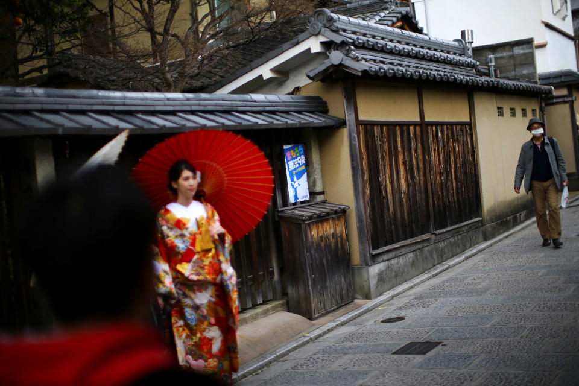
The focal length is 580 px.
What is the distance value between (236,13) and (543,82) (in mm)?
13500

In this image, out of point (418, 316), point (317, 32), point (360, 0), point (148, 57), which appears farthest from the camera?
point (360, 0)

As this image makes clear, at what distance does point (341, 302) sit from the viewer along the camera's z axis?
28.1ft

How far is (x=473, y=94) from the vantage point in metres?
13.7

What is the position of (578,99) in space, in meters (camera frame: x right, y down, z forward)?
(11.73, -3.80, 23.39)

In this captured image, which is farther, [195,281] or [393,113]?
[393,113]

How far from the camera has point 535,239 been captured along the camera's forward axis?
12.8 m

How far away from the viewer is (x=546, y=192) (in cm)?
1123

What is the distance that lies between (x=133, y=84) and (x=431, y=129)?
6.42m

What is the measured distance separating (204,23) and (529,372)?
1477cm

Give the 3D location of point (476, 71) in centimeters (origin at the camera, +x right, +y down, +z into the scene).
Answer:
(487, -316, 1501)

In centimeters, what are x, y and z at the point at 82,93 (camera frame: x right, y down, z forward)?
(-211, -101, 587)

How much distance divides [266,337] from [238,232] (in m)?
1.95

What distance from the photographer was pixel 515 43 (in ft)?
68.8

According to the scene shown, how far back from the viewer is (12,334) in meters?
4.80

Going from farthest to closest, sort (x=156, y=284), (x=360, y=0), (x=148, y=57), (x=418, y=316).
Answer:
(x=360, y=0)
(x=148, y=57)
(x=418, y=316)
(x=156, y=284)

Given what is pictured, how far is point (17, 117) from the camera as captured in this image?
16.4 feet

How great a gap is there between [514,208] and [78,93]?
12782 millimetres

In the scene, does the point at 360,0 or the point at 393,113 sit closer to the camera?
the point at 393,113

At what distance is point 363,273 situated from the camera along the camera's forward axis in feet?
29.4

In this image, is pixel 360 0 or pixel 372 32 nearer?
pixel 372 32

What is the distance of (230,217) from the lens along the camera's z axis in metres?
5.53

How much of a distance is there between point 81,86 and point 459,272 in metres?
9.31
